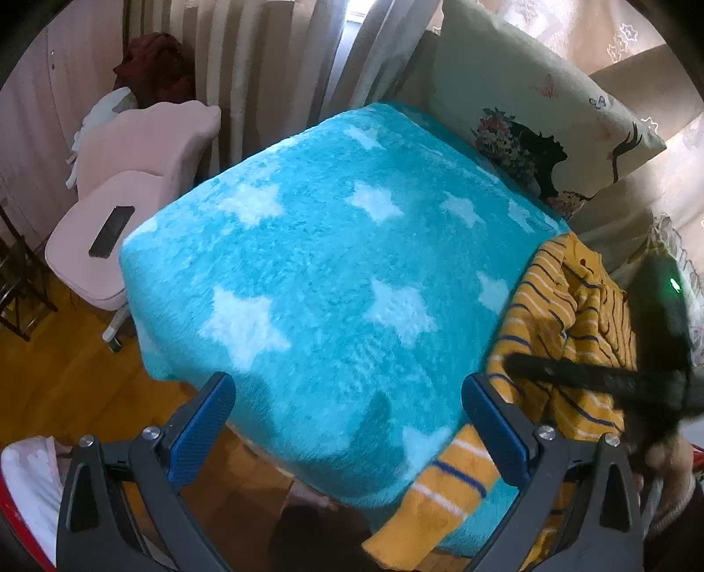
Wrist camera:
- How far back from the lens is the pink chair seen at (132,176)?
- around 54.8 cm
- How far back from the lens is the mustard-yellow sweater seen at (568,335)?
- around 23.4 cm
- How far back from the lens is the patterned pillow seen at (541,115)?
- around 22.8 cm
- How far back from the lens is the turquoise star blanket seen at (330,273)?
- around 19.5 cm
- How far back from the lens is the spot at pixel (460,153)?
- around 34.8 cm
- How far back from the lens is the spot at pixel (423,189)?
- around 27.2 cm
